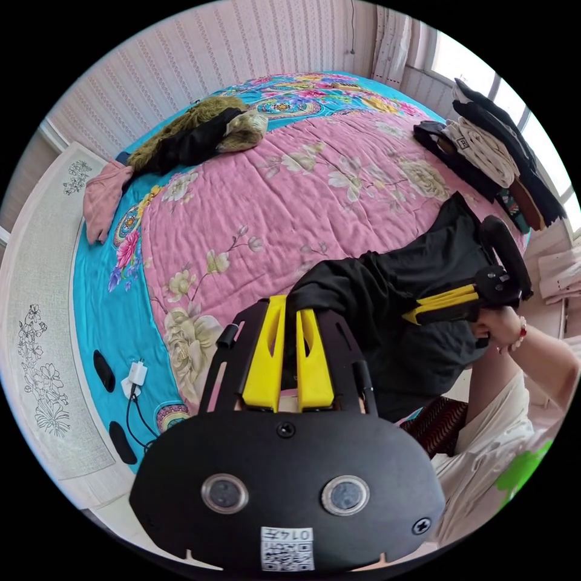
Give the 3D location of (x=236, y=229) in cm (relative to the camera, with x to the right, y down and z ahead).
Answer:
(-12.2, -14.3, 33.7)

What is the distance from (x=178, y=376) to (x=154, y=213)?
46.9cm

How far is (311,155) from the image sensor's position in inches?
14.66

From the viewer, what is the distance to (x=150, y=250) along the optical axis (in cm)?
35.4

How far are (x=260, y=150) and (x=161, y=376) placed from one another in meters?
0.660

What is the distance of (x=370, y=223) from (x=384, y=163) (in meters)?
0.265

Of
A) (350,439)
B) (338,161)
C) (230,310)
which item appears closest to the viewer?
(350,439)

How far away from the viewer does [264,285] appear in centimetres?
31.1

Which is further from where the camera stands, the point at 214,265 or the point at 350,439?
the point at 214,265

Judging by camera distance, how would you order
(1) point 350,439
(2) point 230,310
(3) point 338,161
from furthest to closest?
(3) point 338,161, (2) point 230,310, (1) point 350,439

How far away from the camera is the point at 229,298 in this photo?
31.4 centimetres

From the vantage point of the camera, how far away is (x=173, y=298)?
0.323m

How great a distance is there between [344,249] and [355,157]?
323 millimetres

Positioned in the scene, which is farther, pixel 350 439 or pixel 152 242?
pixel 152 242

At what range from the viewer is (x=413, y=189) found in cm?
35.1

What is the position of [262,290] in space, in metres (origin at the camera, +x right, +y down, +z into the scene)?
(-0.056, -0.011, 0.310)

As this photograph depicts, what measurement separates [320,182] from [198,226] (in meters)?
0.309

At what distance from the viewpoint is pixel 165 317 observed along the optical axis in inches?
12.46

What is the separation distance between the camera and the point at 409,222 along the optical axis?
323 mm

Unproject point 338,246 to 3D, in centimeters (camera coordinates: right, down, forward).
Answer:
(8.7, -9.5, 31.5)

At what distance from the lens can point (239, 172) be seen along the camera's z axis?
1.237 feet

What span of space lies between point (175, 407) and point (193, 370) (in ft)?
0.400
